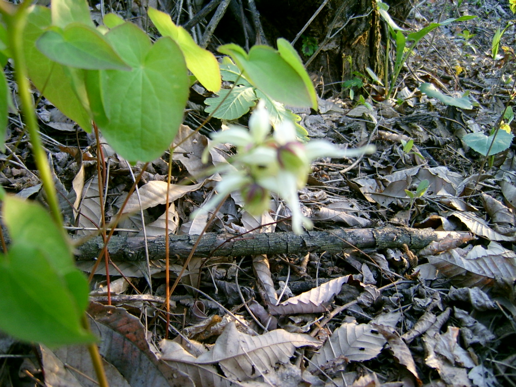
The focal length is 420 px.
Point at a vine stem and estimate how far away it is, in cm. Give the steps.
Location: (29, 108)
Endpoints: (15, 8), (63, 231)
Apparent size = √((63 - 15)² + (231 - 8)²) = 228 px
Actual size ≈ 8.3 cm
Depth = focal length × actual size / apparent size = 420 × 8.3 / 228 = 15.3 cm
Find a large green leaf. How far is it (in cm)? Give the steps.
Location: (143, 94)
Endpoints: (141, 160), (145, 34)
Apparent size = √((145 - 141)² + (160 - 34)²) = 126 px
Actual size ≈ 5.8 cm
Depth = focal length × actual size / apparent size = 420 × 5.8 / 126 = 19.3 cm
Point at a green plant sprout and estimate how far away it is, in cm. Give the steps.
Location: (416, 196)
Endpoints: (407, 225), (425, 178)
Apparent size = √((425 - 407)² + (225 - 178)²) = 50 px
Actual size ≈ 4.8 cm
Depth = focal length × actual size / apparent size = 420 × 4.8 / 50 = 40.3 cm
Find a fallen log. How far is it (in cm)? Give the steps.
Location: (267, 242)
Endpoints: (79, 252), (472, 236)
Apparent size = √((472 - 79)² + (252 - 236)²) = 393 px
Actual size ≈ 31.9 cm
Depth = focal length × actual size / apparent size = 420 × 31.9 / 393 = 34.1 cm
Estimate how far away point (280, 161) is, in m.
0.165
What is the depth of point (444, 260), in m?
0.351
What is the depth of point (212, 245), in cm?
33.0
